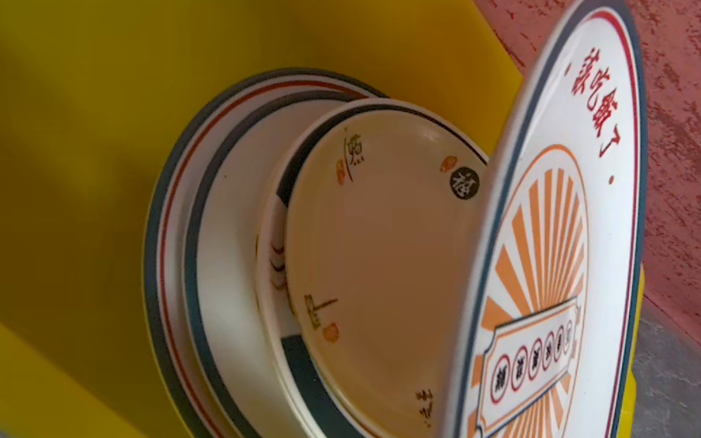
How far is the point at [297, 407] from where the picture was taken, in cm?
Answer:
I'd estimate 19.9 centimetres.
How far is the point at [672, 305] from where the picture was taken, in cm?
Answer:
I'd estimate 54.8 centimetres.
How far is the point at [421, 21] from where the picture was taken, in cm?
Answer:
I'd estimate 27.9 centimetres.
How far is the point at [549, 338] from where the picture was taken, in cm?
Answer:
I'd estimate 16.9 centimetres.
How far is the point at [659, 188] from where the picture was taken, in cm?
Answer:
I'd estimate 40.4 centimetres.
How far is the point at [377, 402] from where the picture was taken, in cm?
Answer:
I'd estimate 22.2 centimetres.
